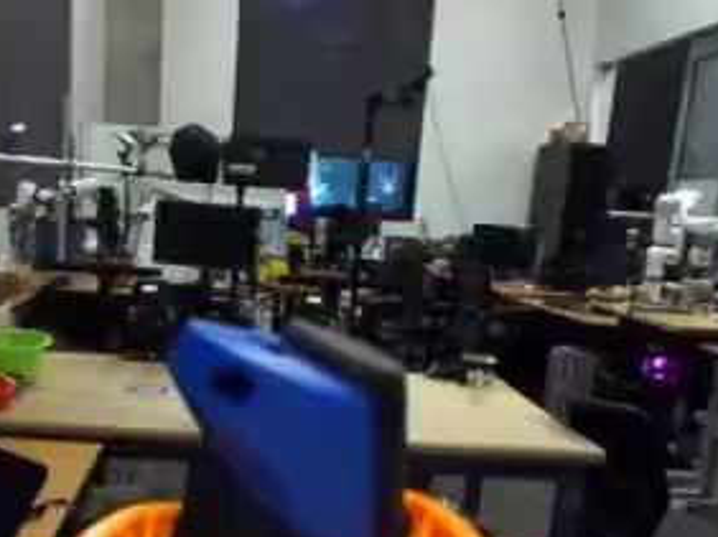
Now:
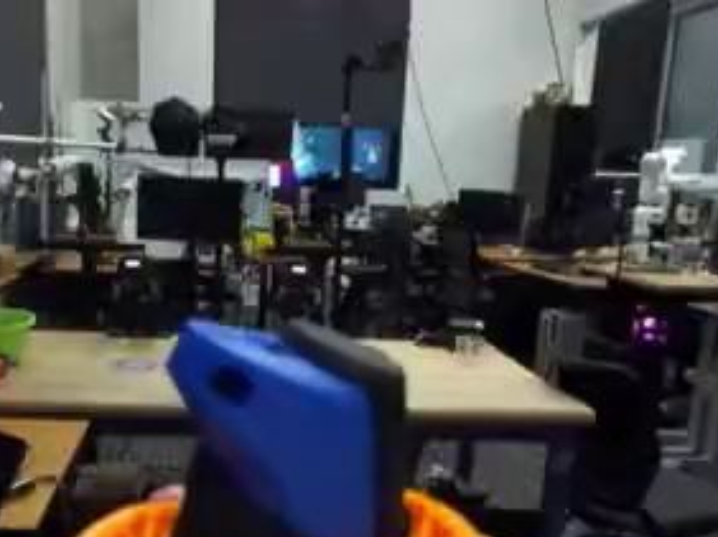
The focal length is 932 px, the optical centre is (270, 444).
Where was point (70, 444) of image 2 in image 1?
[83, 466]
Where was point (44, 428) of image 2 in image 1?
[58, 450]
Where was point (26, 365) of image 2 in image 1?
[41, 385]
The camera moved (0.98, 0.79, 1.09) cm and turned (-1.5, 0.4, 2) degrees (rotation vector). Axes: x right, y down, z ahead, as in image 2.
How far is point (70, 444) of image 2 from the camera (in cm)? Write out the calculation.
Match in image 1: (83, 466)
Lens distortion: small
With the camera's turn undone = (83, 466) rotated by (1.5, -0.4, -2) degrees = (77, 448)
Parallax in x = 77 - 70 = 7 px, too small to triangulate
Depth by eye: about 180.8 cm
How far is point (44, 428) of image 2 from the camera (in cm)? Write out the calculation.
Match in image 1: (58, 450)
Lens distortion: small
With the camera's turn undone = (58, 450) rotated by (1.5, -0.4, -2) degrees = (51, 433)
Parallax in x = 51 - 44 = 7 px, too small to triangulate
Depth by eye: about 189.5 cm
